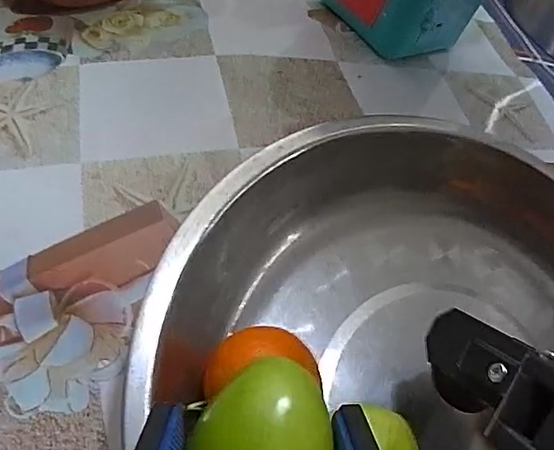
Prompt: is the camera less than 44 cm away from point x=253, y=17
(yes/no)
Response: yes

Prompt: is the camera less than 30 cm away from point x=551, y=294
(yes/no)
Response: yes

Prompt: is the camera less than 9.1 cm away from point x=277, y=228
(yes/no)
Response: no

